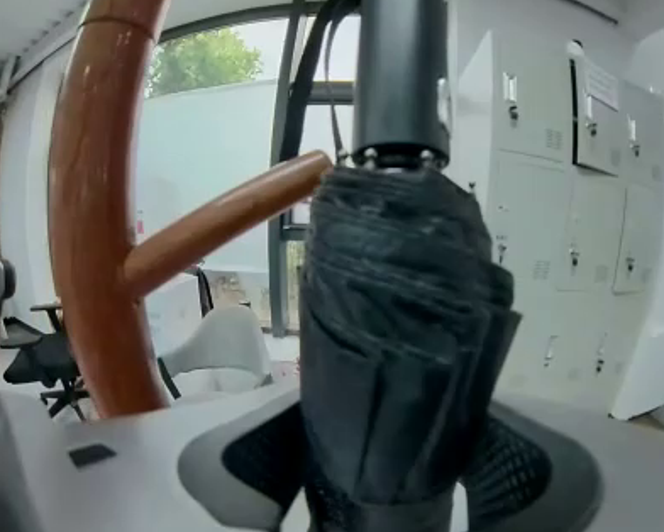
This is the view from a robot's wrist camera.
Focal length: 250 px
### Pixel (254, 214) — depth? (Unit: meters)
I'd estimate 0.095 meters.

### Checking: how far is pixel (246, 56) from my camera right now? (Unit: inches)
Close to 60.6 inches.

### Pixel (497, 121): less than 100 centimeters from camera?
yes

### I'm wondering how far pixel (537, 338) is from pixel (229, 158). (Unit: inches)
That's roughly 73.5 inches.

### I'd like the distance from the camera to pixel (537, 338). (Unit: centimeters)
It's roughly 71.4 centimeters from the lens.

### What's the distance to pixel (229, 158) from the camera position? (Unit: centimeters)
Depth: 154.0 centimeters.

